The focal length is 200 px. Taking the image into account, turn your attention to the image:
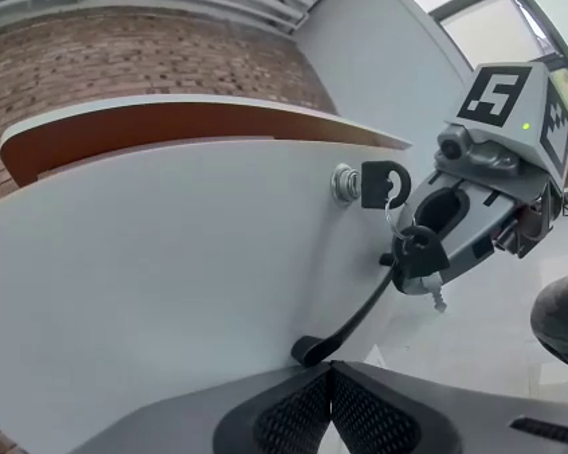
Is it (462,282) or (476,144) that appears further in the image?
(462,282)

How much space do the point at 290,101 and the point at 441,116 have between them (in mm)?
1173

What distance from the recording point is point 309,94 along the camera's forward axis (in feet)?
5.461

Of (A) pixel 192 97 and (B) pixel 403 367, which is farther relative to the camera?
(B) pixel 403 367

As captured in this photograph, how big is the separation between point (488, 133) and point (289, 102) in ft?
5.322

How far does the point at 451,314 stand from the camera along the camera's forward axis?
0.577 m

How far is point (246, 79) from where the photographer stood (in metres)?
1.293

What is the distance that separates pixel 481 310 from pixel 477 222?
30.85 inches

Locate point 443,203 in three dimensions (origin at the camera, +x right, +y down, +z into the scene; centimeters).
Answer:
(13.1, -2.4, 13.8)

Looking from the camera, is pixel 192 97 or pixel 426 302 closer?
pixel 192 97

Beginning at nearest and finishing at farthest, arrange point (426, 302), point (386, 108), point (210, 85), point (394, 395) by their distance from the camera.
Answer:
point (394, 395) < point (426, 302) < point (210, 85) < point (386, 108)

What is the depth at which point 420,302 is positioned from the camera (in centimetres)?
68.6

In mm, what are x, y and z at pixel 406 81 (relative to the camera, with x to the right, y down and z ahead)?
(926, -1265, 1346)

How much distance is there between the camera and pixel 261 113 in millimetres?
294

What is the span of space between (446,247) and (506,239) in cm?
7.3

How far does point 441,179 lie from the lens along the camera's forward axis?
145 millimetres

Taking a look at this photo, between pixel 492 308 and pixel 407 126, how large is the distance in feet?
5.071

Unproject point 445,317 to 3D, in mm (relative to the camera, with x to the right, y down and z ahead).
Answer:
(631, 351, 591)

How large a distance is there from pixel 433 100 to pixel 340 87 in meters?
0.878

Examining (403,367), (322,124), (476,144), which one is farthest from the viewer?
(403,367)

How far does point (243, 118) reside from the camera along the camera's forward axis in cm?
29.0

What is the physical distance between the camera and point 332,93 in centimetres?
185.6

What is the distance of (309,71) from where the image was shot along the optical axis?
5.990ft
